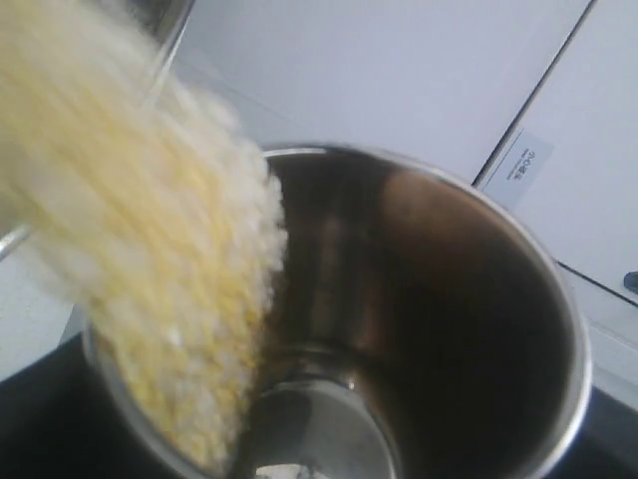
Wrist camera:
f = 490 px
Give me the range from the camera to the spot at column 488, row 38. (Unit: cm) 73 cm.
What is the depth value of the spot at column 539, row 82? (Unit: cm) 74 cm.
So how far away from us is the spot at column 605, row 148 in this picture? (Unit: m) 0.75 m.
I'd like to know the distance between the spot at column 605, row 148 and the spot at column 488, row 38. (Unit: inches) 10 in.
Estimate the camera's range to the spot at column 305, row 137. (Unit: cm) 80 cm.
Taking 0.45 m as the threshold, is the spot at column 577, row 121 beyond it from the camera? Yes.
